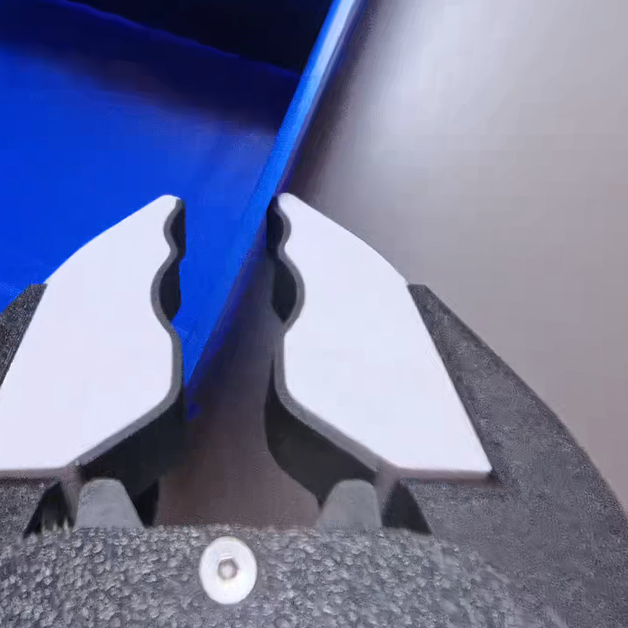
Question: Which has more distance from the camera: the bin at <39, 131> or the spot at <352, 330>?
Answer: The bin at <39, 131>

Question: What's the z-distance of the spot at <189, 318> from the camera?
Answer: 213 mm

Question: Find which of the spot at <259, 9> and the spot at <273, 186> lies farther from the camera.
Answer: The spot at <259, 9>

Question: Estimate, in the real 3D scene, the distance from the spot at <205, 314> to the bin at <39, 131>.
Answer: 162 mm

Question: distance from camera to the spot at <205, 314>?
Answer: 132 mm

